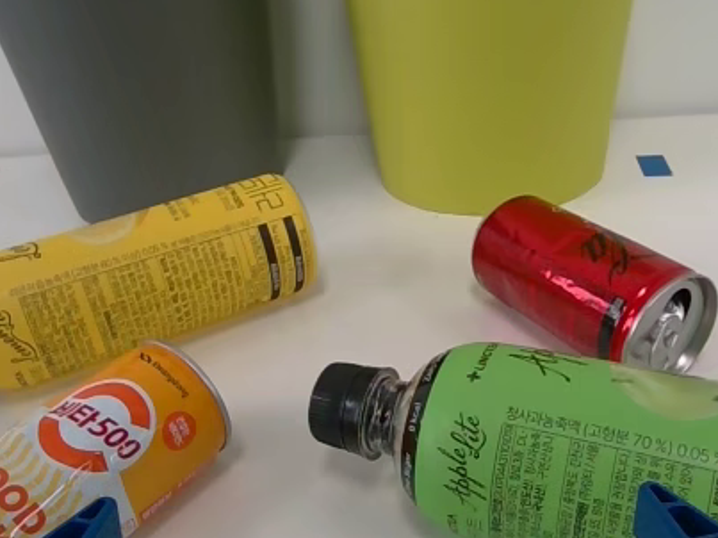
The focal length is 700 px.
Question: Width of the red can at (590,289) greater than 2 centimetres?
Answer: Yes

